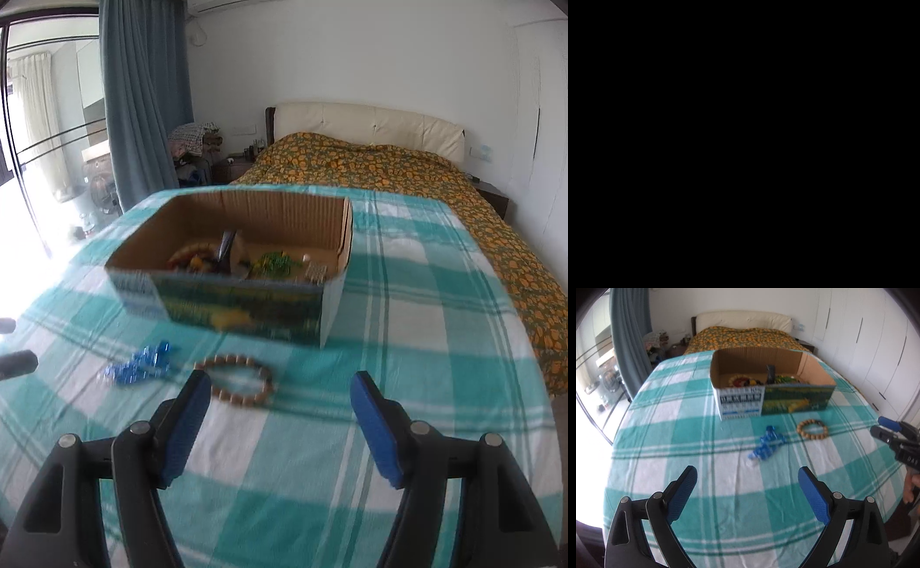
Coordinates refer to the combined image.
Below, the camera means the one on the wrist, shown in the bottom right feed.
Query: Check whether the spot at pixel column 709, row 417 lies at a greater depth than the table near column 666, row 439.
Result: yes
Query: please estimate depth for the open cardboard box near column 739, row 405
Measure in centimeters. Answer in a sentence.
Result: The open cardboard box near column 739, row 405 appears at a camera distance of 25.5 cm.
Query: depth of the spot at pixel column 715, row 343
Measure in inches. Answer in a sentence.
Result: Along the camera's viewing axis, the spot at pixel column 715, row 343 is 60.1 in out.
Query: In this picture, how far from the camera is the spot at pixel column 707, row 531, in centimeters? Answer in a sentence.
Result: From where the picture was taken, the spot at pixel column 707, row 531 is about 14.6 cm away.
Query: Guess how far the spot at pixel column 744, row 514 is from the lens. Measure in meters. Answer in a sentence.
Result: In camera coordinates, the spot at pixel column 744, row 514 has a depth of 0.168 m.
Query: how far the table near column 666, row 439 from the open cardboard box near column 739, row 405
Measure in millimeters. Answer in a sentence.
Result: Measured in 3D, the distance from the table near column 666, row 439 to the open cardboard box near column 739, row 405 is 169 mm.
